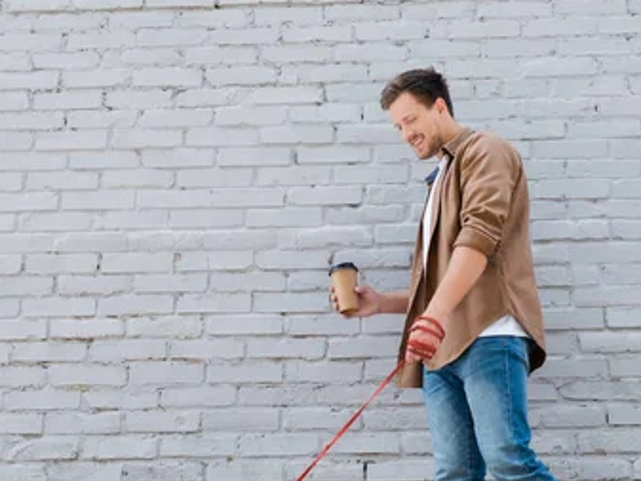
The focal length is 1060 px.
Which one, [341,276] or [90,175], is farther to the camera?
[90,175]

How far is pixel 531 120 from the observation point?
3.27 m

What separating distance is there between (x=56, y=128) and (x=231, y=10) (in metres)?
0.67

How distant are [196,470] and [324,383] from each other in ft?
1.45

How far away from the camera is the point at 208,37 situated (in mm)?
3386

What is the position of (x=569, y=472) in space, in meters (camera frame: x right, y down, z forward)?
(0.69, 0.65, 2.95)

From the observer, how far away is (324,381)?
305cm

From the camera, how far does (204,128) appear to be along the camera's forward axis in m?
3.30

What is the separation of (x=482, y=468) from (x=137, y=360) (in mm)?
1084

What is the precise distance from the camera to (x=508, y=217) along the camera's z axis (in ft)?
8.59

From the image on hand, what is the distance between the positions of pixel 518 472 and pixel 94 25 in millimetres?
1977

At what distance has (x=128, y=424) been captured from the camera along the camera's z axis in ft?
9.94

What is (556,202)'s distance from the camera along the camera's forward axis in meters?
3.18

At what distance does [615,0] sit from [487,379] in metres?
1.52

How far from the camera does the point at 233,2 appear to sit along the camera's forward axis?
341cm

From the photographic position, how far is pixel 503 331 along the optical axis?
2.50m

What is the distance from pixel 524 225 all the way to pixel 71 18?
1.66 meters

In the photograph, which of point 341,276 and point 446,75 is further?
point 446,75

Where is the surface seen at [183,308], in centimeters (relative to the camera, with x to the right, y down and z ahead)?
(-41, 20, 313)

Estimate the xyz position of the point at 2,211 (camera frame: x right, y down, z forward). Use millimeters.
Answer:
(-973, -88, 3226)
